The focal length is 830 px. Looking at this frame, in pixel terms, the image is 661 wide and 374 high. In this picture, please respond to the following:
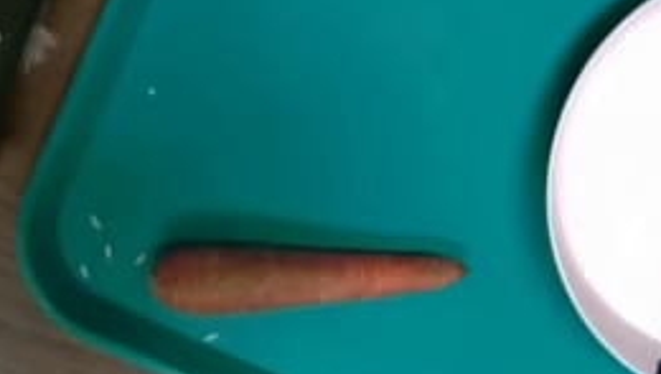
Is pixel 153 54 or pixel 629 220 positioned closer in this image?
pixel 153 54

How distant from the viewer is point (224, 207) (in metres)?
0.351

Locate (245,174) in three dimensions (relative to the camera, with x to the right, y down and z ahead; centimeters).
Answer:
(-3.7, -0.6, 35.0)

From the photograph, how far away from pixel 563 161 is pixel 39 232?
21.9 centimetres

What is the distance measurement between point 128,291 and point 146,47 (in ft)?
0.342

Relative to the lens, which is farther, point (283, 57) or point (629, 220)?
point (629, 220)

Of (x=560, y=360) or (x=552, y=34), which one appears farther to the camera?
(x=560, y=360)

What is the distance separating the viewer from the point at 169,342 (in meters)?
0.355

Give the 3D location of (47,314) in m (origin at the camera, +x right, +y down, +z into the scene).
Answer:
(-0.115, 0.051, 0.334)

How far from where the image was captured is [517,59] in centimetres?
35.3

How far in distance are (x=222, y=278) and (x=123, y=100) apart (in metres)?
0.084

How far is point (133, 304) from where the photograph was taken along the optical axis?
0.355 meters

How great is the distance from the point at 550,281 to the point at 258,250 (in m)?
0.128

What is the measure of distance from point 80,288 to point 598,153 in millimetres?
227

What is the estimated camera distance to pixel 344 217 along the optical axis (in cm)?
35.8

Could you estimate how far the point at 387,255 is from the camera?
0.354 meters

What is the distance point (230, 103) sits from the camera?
0.343m

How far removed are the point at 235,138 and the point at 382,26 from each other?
0.255 feet

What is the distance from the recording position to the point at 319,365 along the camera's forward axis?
369 mm

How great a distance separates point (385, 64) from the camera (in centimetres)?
34.7

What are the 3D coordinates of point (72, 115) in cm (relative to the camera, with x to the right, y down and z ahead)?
(-10.5, -2.9, 32.7)
